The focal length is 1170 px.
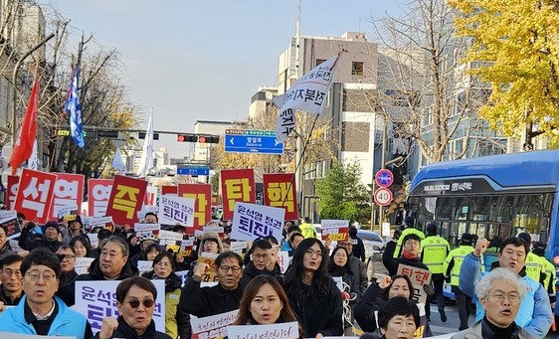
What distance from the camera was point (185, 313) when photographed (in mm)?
9735

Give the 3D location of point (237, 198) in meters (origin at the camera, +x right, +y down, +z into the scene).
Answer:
(-0.76, 0.52, 20.84)

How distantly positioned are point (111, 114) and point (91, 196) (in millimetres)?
54686

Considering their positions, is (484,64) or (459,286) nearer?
(459,286)

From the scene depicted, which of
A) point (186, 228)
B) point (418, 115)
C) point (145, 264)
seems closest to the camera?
point (145, 264)

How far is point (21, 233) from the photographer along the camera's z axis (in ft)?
61.4

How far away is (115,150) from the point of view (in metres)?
75.0

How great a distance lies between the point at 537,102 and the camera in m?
30.0

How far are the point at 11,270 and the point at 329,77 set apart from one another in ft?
67.2

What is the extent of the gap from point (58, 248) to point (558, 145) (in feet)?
69.6

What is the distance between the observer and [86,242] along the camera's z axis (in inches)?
562

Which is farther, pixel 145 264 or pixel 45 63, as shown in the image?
pixel 45 63

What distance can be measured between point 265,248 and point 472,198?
16.6 meters

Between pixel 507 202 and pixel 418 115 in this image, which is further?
pixel 418 115

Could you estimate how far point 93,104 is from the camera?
2532 inches

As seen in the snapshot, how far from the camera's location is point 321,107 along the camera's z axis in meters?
27.8

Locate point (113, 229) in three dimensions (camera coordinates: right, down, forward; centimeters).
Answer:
(-290, 104, 2026)

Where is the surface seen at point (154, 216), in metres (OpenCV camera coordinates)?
(-2.72, 1.02, 25.29)

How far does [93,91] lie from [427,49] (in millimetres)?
27603

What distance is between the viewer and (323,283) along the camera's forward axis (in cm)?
1017

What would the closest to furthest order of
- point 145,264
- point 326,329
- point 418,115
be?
point 326,329 < point 145,264 < point 418,115

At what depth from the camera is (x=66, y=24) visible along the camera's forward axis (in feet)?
167

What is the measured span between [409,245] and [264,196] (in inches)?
188
